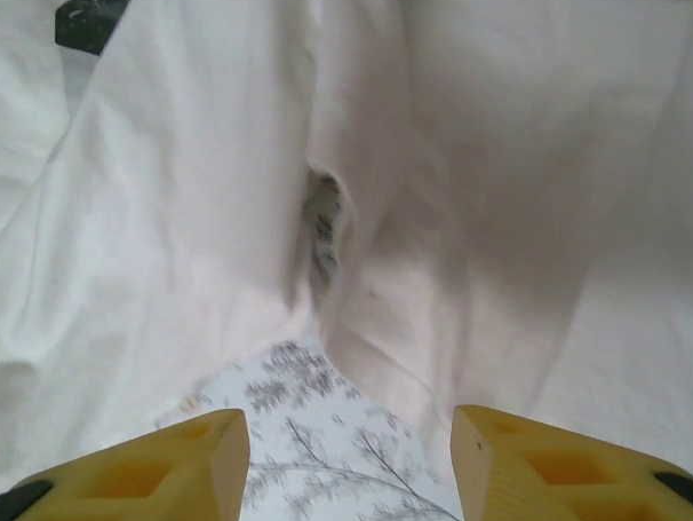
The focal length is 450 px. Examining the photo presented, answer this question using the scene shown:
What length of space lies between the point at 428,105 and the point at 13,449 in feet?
0.812

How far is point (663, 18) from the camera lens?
20.5 cm

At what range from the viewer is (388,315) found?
0.665 ft

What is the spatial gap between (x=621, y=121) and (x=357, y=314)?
0.494 ft

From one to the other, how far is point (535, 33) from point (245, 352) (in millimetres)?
199

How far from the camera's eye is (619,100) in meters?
0.204

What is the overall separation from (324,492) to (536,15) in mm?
240

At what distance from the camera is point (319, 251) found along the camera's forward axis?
0.202m

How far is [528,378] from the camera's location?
201mm

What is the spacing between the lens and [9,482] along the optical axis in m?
0.202

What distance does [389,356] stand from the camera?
0.202 metres

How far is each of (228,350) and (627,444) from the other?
185 mm

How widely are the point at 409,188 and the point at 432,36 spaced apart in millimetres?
72

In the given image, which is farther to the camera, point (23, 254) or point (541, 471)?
point (23, 254)

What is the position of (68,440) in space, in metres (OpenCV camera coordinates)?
(-0.128, 0.082, 0.203)

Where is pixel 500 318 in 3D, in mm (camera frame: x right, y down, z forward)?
(69, 26, 202)

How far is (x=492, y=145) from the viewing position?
0.670 feet

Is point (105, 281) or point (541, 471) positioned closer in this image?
point (541, 471)

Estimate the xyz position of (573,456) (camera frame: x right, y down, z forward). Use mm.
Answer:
(36, 31, 71)

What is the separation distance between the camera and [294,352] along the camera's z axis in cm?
20.3
